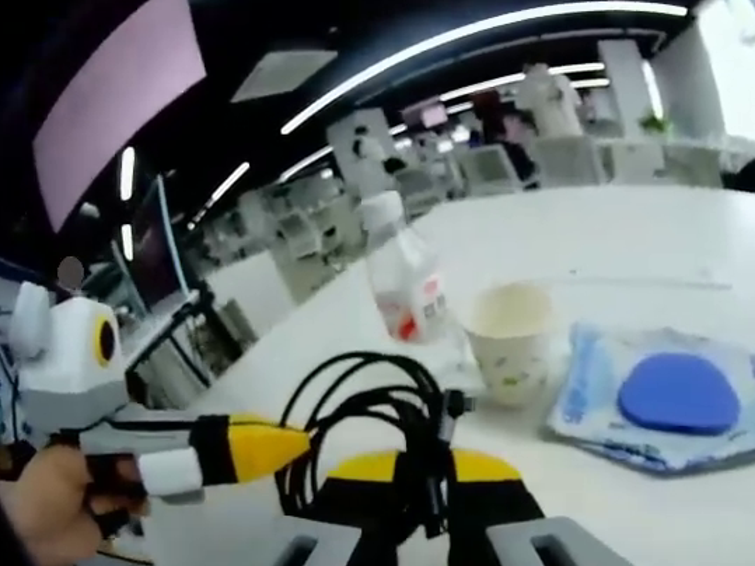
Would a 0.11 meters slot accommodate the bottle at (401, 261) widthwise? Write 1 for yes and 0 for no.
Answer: 1
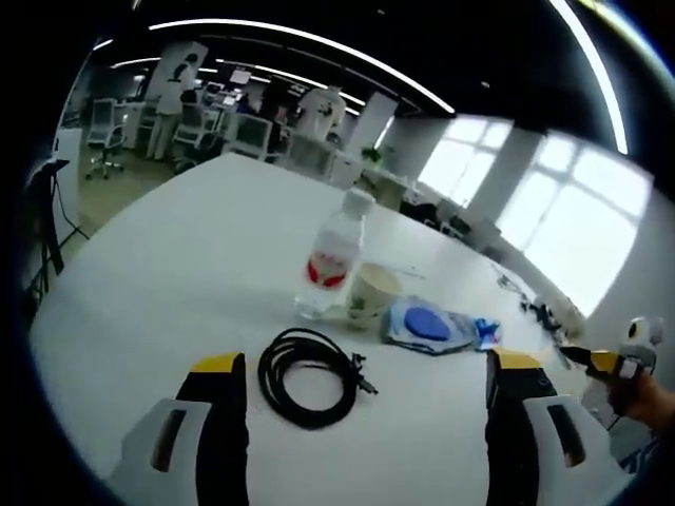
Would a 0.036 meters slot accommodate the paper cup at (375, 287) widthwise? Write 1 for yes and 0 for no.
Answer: 0
